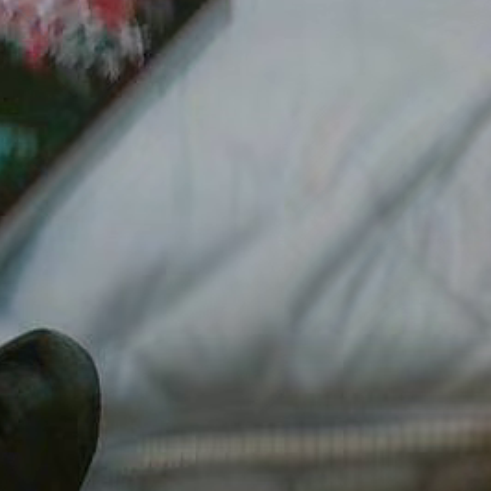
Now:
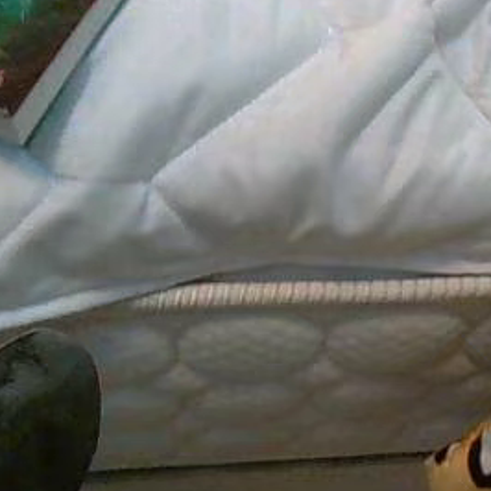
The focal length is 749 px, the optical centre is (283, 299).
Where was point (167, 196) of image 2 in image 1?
[139, 362]
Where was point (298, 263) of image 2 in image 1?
[262, 420]
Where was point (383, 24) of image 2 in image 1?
[331, 205]
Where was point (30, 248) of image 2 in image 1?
hidden
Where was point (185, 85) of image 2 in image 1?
[156, 261]
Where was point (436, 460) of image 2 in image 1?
out of view
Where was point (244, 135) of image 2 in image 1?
[210, 304]
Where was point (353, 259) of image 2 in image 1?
[314, 414]
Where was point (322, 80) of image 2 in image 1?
[279, 253]
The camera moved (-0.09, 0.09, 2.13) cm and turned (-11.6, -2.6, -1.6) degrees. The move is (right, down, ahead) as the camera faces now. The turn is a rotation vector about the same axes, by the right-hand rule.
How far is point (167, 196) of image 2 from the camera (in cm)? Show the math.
In image 1: (139, 362)
Lens distortion: small
Without the rotation = (139, 362) rotated by (11.6, 2.6, 1.6) degrees = (174, 206)
Parallax in y = 206 - 196 = 10 px
Pixels from centre = 206 - 299 = -93 px
Depth = (focal length * move down - pixels from centre * move ahead) / parallax = (749 * 0.09 - (-93) * 2.13) / 10 = (67.41 - (-198.09)) / 10 = 265.5 / 10 = 26.6 cm
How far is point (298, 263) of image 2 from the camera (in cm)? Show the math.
In image 1: (262, 420)
Lens distortion: small
Without the rotation = (262, 420) rotated by (11.6, 2.6, 1.6) degrees = (295, 267)
Parallax in y = 267 - 263 = 4 px, too small to triangulate
Depth by eye ~ 31.0 cm
